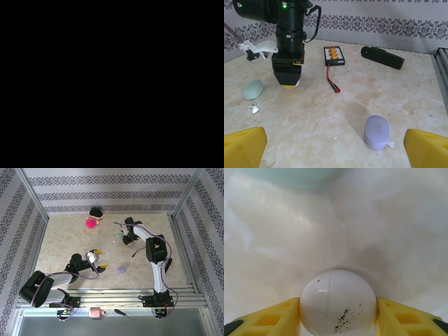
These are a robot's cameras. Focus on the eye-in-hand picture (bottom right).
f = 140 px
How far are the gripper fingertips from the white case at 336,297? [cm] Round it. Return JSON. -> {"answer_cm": 2}
